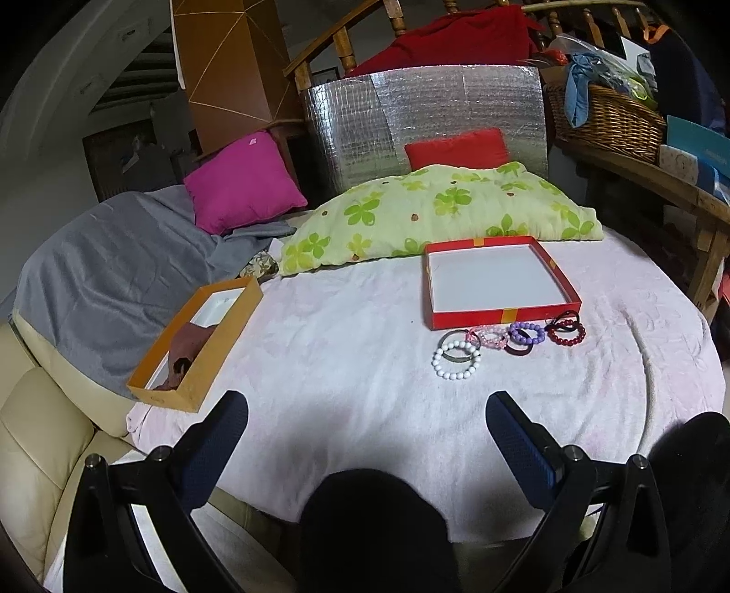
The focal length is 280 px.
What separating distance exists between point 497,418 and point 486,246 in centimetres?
60.0

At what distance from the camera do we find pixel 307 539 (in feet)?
0.619

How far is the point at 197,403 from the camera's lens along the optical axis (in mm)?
420

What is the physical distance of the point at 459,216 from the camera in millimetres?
616

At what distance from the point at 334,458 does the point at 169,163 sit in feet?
15.797

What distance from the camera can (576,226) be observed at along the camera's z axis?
54.7 cm

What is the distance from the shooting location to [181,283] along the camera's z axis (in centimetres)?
66.7

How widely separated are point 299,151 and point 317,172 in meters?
0.152

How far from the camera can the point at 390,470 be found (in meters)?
0.290

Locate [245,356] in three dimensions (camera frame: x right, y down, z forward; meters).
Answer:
(-0.233, 0.083, 0.510)

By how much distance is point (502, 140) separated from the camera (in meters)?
0.901

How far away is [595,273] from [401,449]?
1.806 feet

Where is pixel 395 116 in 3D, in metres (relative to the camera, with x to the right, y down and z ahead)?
(0.130, -0.824, 0.956)

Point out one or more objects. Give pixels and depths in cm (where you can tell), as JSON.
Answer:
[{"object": "orange box", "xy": [196, 342], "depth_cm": 48.4}, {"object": "pale pink cloth", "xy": [356, 365], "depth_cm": 42.5}, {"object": "grey blanket", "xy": [114, 274]}, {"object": "shallow red box", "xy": [497, 278], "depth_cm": 50.8}]

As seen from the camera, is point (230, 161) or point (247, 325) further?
point (230, 161)

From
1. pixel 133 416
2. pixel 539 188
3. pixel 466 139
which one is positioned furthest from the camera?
pixel 466 139

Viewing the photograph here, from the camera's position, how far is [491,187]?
640 mm

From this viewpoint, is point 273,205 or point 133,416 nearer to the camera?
point 133,416
